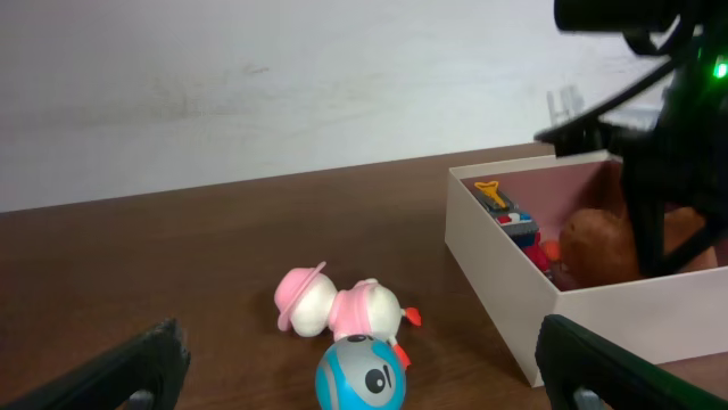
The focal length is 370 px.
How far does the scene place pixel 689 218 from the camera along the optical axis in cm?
24.3

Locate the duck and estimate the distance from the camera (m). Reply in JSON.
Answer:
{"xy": [339, 310], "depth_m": 0.296}

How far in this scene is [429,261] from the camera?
399 millimetres

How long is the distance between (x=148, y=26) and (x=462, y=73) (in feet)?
1.53

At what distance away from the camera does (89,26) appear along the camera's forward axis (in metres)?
0.48

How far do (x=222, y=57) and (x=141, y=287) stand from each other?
33.1cm

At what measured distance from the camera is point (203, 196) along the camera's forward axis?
577 mm

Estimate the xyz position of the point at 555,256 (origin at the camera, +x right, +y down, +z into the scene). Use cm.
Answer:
(18.7, 5.0, 36.3)

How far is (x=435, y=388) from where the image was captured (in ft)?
0.88

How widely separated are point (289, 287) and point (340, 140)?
0.36m

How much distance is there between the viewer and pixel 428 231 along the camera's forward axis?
0.45 metres

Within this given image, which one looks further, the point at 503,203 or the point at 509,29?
the point at 509,29

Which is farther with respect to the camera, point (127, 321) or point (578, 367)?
point (127, 321)

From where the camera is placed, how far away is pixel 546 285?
9.00 inches

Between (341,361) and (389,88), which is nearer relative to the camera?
(341,361)

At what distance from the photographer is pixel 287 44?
21.08 inches

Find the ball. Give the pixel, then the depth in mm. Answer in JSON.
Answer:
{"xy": [358, 376], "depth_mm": 218}

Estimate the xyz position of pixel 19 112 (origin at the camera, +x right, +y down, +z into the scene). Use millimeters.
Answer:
(-485, -131, 513)

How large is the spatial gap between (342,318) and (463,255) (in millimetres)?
150

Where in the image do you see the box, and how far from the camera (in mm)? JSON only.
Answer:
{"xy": [499, 273], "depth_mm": 294}
